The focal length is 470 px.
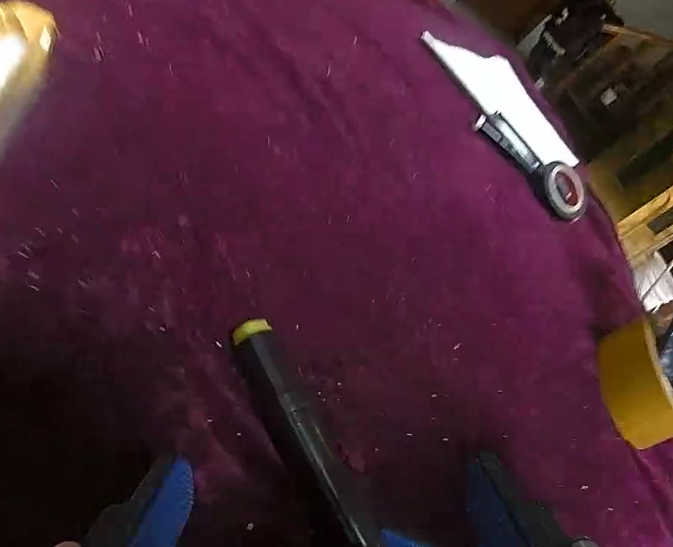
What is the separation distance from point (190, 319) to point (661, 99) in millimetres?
3673

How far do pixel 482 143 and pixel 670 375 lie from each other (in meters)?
0.258

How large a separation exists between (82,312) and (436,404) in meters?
0.158

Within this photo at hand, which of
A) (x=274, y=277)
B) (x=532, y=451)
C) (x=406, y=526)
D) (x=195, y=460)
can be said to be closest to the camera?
(x=195, y=460)

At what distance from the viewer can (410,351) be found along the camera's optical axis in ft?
0.715

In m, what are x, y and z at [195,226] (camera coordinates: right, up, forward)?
(-0.059, 0.021, 0.190)

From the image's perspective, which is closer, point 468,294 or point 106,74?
point 106,74

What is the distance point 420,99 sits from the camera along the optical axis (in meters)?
0.384

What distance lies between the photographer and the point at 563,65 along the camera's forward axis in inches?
106.94

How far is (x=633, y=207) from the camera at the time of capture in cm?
186.9

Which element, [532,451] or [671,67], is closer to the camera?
[532,451]

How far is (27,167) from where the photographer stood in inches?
6.27

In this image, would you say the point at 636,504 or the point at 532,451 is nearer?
the point at 532,451

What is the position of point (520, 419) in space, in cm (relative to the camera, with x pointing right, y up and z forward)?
(10.3, -8.0, 23.8)

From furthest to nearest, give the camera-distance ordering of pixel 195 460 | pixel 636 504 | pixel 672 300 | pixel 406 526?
pixel 672 300 > pixel 636 504 > pixel 406 526 > pixel 195 460

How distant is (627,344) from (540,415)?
0.121m

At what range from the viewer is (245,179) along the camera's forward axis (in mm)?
220

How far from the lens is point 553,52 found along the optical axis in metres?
2.674

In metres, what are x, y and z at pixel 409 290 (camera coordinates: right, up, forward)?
(0.038, -0.009, 0.240)

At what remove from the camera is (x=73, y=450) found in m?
0.120

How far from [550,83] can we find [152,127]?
3389mm

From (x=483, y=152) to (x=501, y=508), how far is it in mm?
361

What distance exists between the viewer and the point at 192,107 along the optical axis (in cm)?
22.8
